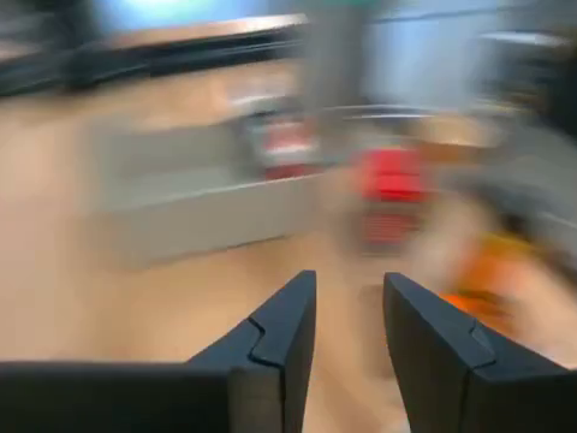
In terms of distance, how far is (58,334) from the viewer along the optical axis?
0.316m

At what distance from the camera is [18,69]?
21.80 inches

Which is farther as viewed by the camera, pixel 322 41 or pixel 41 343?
pixel 322 41

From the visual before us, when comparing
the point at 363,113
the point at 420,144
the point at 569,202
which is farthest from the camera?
the point at 569,202

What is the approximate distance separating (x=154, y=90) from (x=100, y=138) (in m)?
0.217

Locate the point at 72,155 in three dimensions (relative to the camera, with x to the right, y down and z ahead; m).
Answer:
(-0.246, -0.070, 0.467)

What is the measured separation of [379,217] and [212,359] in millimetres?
294

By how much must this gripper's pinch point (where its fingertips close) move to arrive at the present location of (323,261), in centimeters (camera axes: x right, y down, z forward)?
(1.5, 2.4, 26.8)

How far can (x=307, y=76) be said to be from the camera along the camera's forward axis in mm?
431

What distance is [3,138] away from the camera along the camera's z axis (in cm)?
48.3

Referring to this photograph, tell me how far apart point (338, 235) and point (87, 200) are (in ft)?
0.859

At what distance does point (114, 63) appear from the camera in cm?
57.5

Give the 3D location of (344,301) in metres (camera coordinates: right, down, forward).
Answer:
(0.051, 0.076, 0.346)

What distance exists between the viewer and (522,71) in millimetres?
2572

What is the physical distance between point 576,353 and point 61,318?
0.431 metres

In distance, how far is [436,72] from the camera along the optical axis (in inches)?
102.84

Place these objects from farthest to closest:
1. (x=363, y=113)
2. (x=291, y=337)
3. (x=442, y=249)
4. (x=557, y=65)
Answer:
(x=557, y=65)
(x=363, y=113)
(x=442, y=249)
(x=291, y=337)

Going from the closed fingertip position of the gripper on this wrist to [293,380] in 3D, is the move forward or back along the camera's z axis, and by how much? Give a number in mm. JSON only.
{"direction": "back", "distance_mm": 39}

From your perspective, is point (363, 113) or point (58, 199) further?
point (363, 113)

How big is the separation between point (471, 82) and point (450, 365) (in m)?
2.905

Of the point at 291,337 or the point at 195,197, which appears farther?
the point at 195,197

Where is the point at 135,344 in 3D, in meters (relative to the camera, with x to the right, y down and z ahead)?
(-0.118, 0.100, 0.312)

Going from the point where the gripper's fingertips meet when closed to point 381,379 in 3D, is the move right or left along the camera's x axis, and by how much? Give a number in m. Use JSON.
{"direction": "right", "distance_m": 0.053}

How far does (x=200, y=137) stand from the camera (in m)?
0.433

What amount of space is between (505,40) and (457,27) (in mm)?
623

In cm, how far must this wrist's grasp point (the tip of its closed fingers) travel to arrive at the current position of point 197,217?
24.5

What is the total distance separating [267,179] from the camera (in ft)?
1.186
